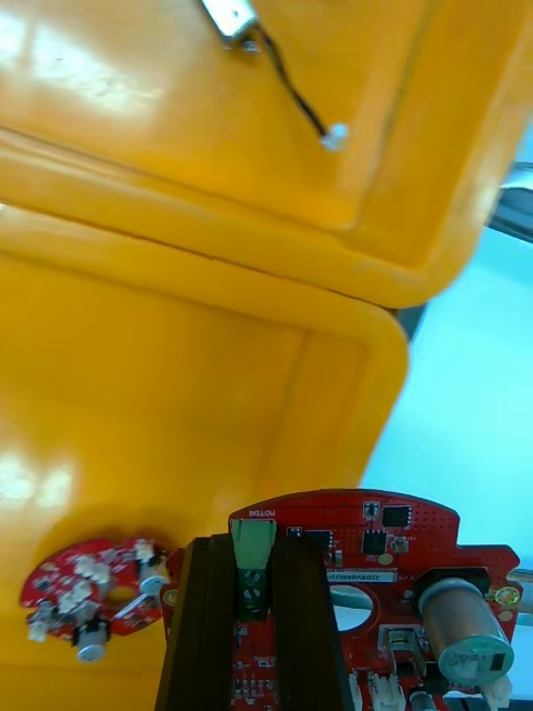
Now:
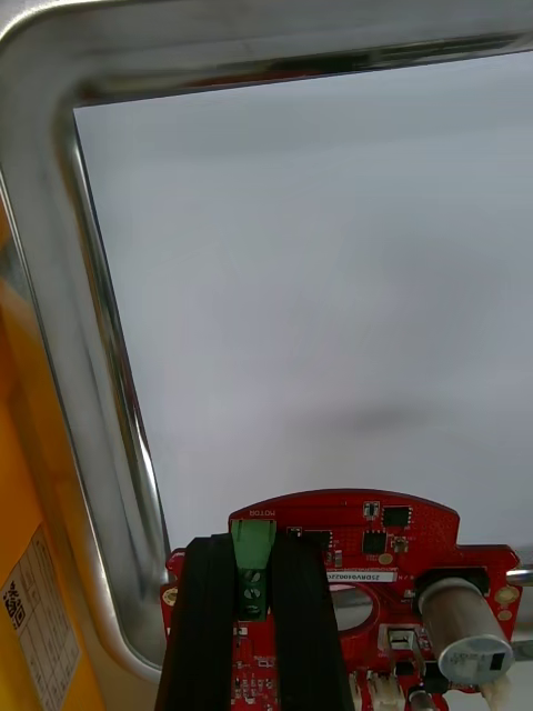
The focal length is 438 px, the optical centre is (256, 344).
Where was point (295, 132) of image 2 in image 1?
out of view
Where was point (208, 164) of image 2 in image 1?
[502, 278]
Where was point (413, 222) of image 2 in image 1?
out of view
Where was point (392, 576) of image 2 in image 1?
moved
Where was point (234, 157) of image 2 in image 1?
[517, 280]
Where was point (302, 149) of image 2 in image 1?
out of view
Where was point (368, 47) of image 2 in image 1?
out of view
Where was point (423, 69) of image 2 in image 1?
out of view
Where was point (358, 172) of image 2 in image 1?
out of view
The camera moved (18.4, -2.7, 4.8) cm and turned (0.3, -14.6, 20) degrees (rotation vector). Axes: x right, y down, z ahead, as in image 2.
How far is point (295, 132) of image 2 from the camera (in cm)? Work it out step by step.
Match in image 1: out of view, so can't triangulate
Estimated depth ≈ 14.6 cm
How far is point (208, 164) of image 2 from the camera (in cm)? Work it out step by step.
Match in image 1: (502, 278)
Lens distortion: small
Corrected for the turn = (502, 278) rotated by (-0.3, 14.6, -20) degrees = (626, 150)
Shift in x = 626 - 208 = 418 px
Pixels from centre = 626 - 256 = 370 px
Depth = (focal length × move right - pixels from centre × move ahead) / shift = (438 × 18.4 - 370 × 4.8) / 418 = (8059.2 - 1776) / 418 = 6283.2 / 418 = 15.0 cm
